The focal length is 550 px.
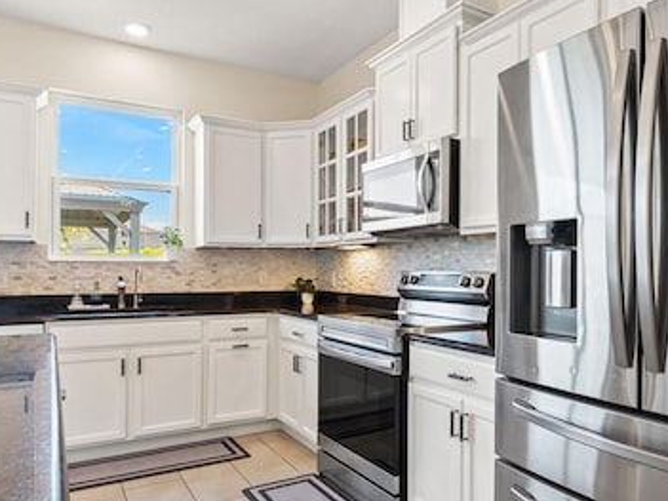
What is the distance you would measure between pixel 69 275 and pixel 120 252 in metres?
0.39

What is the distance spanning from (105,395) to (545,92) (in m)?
3.10

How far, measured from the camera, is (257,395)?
3.96 m

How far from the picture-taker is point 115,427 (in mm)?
3525

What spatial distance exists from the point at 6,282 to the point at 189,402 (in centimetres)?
144

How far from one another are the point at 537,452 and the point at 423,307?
1.66 m

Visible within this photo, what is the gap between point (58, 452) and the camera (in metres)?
0.77

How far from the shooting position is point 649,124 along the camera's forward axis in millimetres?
1245

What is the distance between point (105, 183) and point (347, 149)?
1.83m

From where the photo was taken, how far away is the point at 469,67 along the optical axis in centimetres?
265

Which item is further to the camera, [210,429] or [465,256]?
[210,429]

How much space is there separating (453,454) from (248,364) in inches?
81.0

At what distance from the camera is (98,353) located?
349cm

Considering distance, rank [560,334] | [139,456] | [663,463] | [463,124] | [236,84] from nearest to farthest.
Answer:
1. [663,463]
2. [560,334]
3. [463,124]
4. [139,456]
5. [236,84]

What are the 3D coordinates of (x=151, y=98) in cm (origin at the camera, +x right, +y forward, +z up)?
(-136, 431, 114)

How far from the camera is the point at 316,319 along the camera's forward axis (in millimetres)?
3410

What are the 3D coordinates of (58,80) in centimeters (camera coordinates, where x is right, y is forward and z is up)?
(-188, 397, 116)

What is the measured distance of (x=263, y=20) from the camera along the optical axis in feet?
12.4

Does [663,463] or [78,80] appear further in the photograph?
[78,80]

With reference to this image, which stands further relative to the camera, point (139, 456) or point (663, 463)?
point (139, 456)

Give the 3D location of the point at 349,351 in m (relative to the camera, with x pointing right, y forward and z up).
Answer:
(0.09, 2.90, -0.53)

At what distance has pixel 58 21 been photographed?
3.86 meters

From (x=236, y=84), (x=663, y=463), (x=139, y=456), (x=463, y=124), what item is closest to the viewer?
(x=663, y=463)
